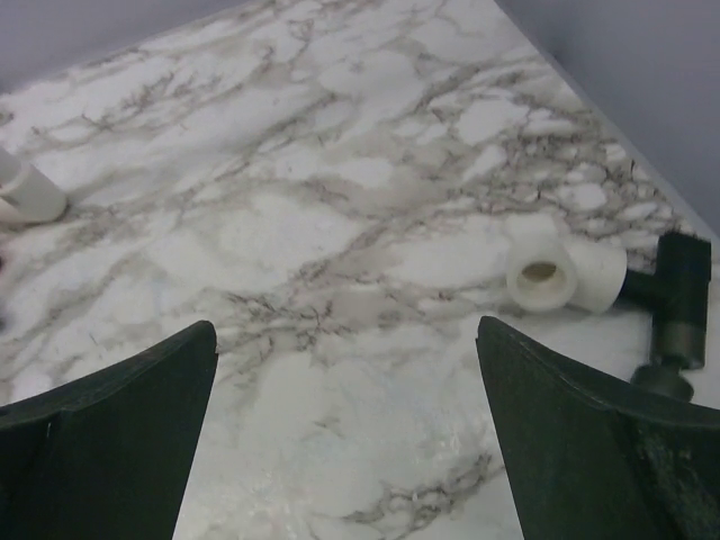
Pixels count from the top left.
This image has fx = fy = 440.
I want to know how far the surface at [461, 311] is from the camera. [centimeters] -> Somewhere near 26.8 cm.
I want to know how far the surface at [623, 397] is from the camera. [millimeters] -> I'd say 79 mm.
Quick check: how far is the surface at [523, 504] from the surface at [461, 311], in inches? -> approx 6.5 in
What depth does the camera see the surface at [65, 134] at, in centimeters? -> That's 41.7 cm.
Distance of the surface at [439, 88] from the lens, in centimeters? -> Estimated at 36.3 cm.
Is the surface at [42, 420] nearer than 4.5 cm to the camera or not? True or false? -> false
